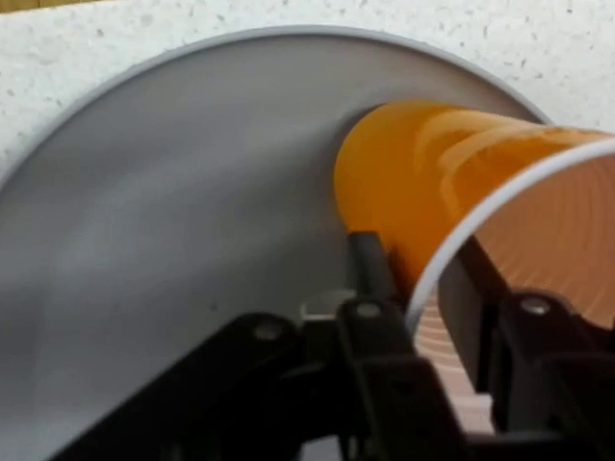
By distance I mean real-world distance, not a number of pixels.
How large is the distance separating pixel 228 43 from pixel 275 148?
0.132ft

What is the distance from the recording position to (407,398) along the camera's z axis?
0.097m

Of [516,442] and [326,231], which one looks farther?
[326,231]

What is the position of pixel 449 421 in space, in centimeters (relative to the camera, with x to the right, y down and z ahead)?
(1.8, 2.5, 9.3)

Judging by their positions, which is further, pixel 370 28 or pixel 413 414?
pixel 370 28

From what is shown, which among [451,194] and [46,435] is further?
[46,435]

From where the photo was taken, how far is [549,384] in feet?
0.342

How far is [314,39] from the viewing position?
0.238m

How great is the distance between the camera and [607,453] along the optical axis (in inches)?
3.40

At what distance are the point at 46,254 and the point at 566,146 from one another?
18.1 cm

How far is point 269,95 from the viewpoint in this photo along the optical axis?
24.3 centimetres

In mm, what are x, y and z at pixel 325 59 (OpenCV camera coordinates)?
(6, -59, 241)

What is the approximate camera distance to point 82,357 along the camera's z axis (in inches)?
10.47

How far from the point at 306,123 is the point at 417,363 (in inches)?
6.13

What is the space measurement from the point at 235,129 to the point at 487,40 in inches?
3.73

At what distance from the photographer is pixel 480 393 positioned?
0.148m

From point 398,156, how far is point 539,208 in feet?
0.191

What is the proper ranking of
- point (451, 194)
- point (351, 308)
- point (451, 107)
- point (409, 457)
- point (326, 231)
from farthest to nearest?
point (326, 231) → point (451, 107) → point (451, 194) → point (351, 308) → point (409, 457)

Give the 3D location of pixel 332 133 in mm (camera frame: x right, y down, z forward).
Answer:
(9, -35, 252)

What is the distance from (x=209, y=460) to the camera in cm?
10.2

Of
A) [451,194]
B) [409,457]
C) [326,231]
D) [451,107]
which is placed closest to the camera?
[409,457]

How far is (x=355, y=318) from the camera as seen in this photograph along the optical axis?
0.127 m

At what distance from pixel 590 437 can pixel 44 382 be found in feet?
0.735
